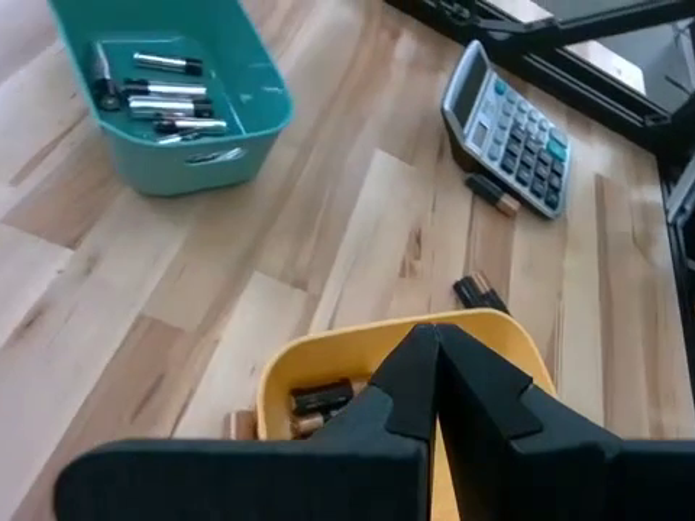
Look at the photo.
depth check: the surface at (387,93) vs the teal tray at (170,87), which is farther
the surface at (387,93)
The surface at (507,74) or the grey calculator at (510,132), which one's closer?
It's the grey calculator at (510,132).
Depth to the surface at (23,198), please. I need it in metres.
I'd say 0.270 metres.
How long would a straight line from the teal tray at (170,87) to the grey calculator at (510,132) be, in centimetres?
Estimated: 27.2 centimetres.
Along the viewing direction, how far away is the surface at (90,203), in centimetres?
It's roughly 28.0 centimetres from the lens.
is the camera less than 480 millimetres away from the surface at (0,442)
Yes
